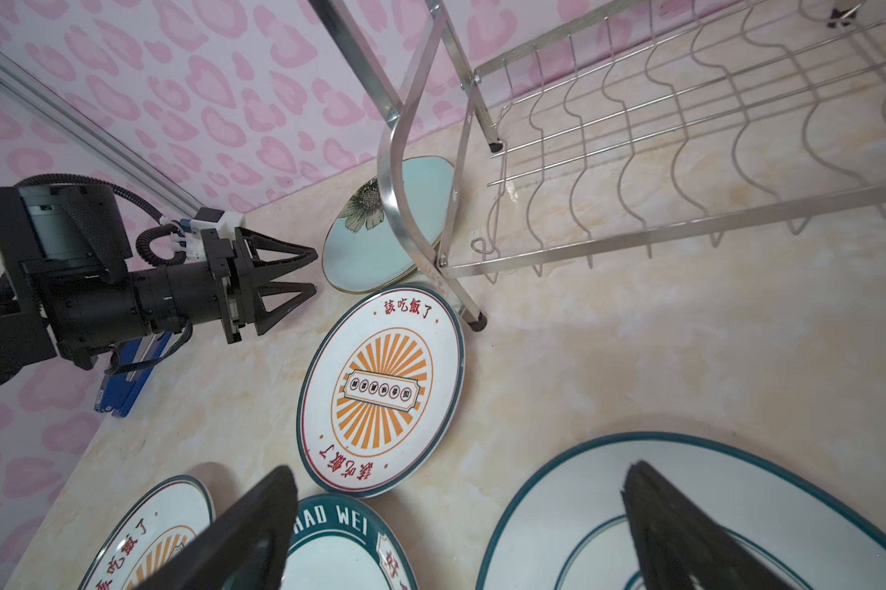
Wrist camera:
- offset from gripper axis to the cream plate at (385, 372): 6.3 cm left / 11.3 cm down
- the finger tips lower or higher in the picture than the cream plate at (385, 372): lower
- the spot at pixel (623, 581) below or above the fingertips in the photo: below
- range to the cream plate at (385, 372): 31.2 cm
